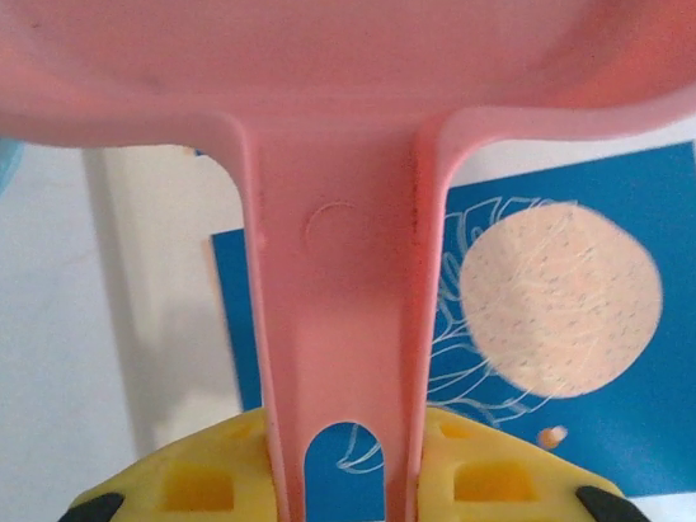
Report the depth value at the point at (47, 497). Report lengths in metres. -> 0.500 m
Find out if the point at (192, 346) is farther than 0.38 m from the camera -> Yes
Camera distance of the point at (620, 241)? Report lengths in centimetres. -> 60.4 cm
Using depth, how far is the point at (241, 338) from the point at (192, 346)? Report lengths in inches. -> 2.9 in
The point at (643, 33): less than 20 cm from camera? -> Yes
